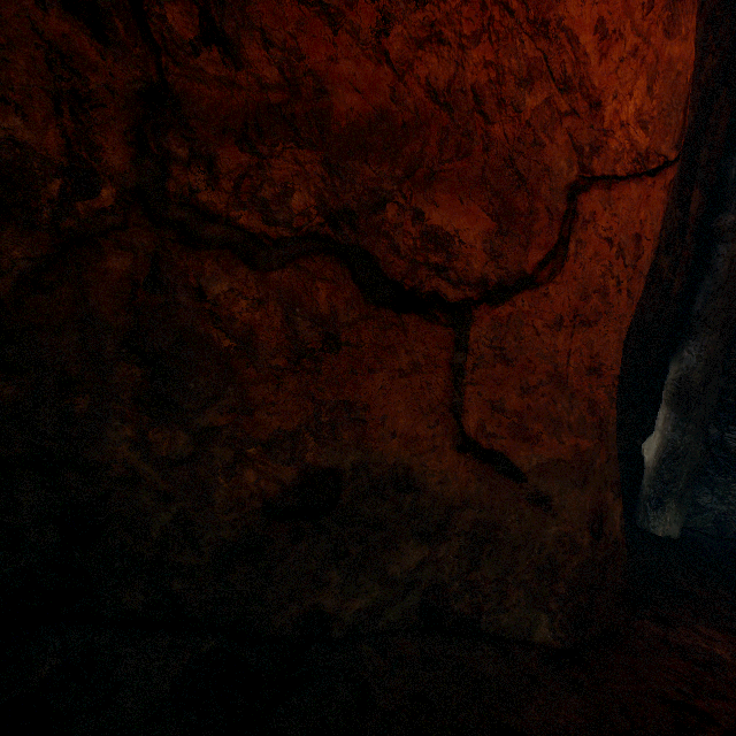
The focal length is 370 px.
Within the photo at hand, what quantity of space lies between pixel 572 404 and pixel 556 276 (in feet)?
2.04

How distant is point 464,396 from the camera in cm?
156

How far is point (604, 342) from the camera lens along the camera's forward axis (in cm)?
192

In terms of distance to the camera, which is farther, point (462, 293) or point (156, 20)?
point (462, 293)

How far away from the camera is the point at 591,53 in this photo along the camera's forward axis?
151 cm

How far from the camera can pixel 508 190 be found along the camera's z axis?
150 centimetres

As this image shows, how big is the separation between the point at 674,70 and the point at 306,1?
1.96m

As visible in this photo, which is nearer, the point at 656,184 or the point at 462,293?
the point at 462,293

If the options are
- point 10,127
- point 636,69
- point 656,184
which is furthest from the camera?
point 656,184

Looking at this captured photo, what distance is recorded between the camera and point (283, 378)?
4.02 feet

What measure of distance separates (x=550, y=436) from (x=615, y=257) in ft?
3.24

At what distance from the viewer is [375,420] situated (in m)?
1.41

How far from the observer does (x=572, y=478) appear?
169 centimetres

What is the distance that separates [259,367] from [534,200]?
132 cm

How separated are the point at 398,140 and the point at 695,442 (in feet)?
11.5

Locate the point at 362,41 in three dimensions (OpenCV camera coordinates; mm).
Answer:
(-15, -956, 1079)

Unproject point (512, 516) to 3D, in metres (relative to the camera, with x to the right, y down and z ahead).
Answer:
(0.62, 0.64, 1.59)

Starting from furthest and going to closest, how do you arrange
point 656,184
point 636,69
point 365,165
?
point 656,184
point 636,69
point 365,165

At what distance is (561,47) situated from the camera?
140 centimetres

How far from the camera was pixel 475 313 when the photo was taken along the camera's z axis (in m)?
1.55

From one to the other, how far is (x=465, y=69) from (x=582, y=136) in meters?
0.72

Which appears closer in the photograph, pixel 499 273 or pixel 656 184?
pixel 499 273

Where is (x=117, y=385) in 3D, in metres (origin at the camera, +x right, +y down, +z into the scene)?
(-0.70, 0.05, 1.04)
